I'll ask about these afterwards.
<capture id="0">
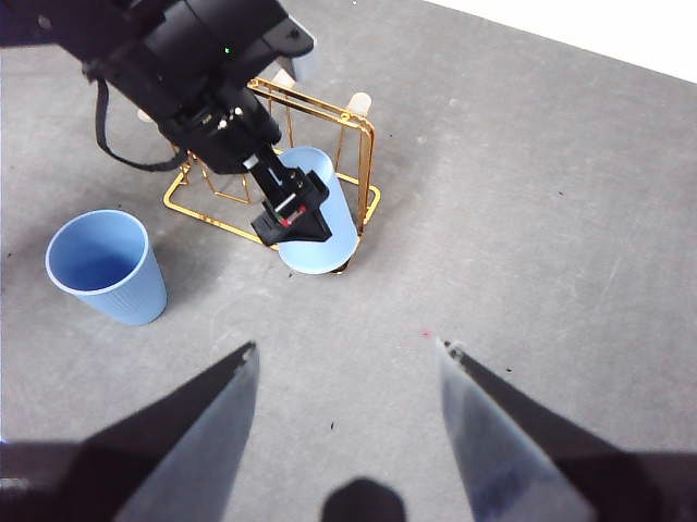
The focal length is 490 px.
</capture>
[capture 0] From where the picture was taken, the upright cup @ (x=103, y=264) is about 480 millimetres away.
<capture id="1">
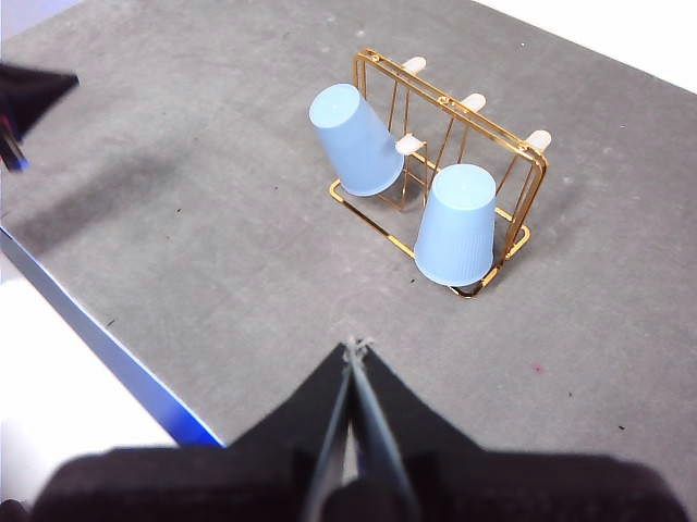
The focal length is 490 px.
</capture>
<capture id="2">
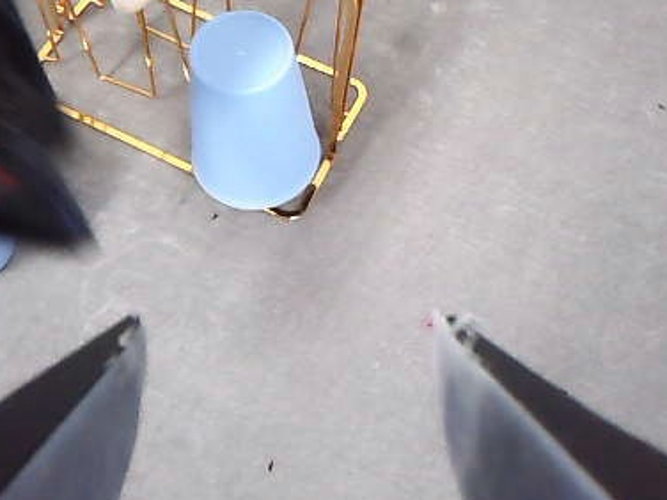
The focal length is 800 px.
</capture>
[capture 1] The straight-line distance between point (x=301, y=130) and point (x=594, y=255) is 405 millimetres.
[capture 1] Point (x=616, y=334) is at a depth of 516 millimetres.
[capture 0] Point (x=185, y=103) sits 299 millimetres from the camera.
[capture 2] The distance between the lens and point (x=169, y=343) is 494 millimetres.
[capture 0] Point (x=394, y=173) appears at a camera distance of 603 millimetres.
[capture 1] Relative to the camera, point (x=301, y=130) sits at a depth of 675 millimetres.
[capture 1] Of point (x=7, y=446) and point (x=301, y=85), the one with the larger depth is point (x=301, y=85).
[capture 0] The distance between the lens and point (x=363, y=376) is 483 millimetres.
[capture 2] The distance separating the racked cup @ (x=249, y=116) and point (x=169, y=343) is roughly 161 millimetres.
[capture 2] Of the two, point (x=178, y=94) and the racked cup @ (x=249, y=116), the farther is point (x=178, y=94).
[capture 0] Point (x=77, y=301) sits 504 millimetres from the camera.
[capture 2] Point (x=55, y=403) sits 97 millimetres from the camera.
